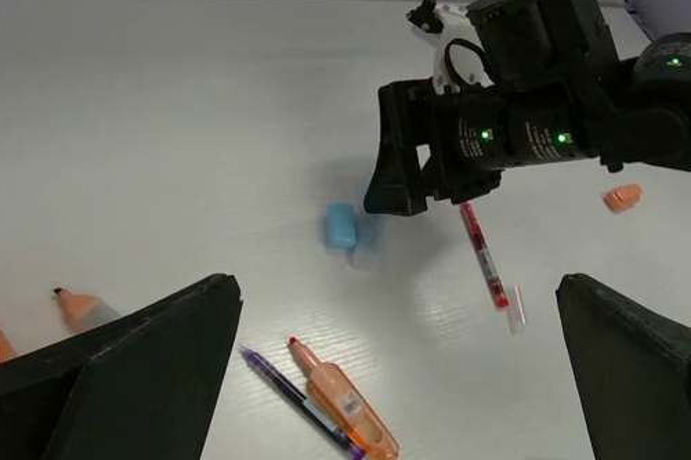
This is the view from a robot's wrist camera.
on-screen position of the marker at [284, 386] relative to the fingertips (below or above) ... below
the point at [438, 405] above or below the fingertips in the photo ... below
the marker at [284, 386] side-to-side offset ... left: 0.09m
